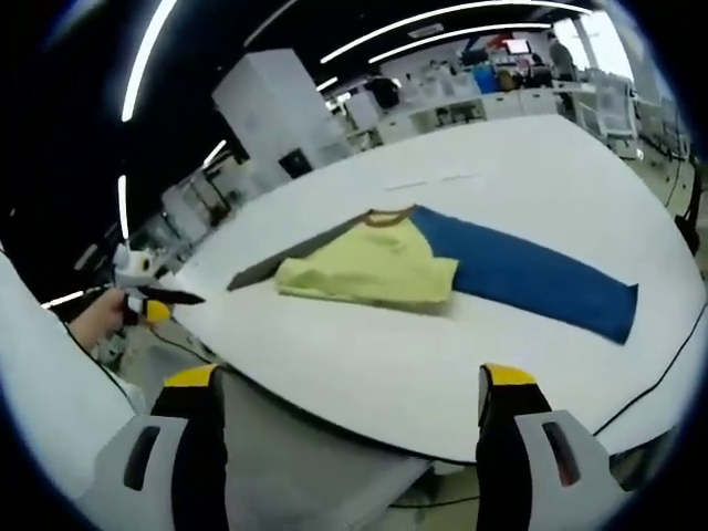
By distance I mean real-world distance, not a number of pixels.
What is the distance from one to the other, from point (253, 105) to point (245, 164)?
105.2 centimetres

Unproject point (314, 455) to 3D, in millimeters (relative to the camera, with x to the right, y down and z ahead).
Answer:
(-41, 220, 206)

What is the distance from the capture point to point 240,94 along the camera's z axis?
240.3cm

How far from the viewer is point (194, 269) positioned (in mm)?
1199

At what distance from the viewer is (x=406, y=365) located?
0.805 feet

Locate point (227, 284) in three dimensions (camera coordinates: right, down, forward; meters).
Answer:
(-0.404, 0.061, 0.698)

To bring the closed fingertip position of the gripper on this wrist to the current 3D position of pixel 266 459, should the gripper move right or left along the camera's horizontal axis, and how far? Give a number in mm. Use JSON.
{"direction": "left", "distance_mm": 122}

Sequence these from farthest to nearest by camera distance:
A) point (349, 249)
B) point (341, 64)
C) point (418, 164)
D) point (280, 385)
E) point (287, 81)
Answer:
point (341, 64)
point (287, 81)
point (418, 164)
point (349, 249)
point (280, 385)

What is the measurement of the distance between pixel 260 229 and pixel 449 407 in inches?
38.79

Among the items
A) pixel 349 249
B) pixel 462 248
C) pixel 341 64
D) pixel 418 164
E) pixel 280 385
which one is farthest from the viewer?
pixel 341 64

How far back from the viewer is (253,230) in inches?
41.21

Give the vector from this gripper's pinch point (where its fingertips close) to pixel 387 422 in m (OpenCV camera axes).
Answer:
(0.028, 0.106, 0.075)

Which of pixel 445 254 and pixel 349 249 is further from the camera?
pixel 349 249

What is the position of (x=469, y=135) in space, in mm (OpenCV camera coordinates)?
(462, -507, 723)

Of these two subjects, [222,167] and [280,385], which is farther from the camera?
[222,167]

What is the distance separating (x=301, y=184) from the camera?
4.283 ft

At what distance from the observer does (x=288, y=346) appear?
1.173 ft

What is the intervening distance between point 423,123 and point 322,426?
304.0 cm

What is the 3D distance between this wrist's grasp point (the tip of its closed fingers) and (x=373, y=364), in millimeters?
155

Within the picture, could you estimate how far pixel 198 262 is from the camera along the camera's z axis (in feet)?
4.16

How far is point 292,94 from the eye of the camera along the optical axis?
2552 millimetres

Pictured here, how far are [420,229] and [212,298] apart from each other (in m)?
0.67

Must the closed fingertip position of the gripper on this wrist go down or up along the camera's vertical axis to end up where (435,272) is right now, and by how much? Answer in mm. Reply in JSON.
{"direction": "up", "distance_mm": 46}

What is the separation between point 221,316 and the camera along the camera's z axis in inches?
21.65

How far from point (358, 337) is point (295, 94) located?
137.22 inches

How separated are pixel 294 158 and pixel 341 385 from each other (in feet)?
9.45
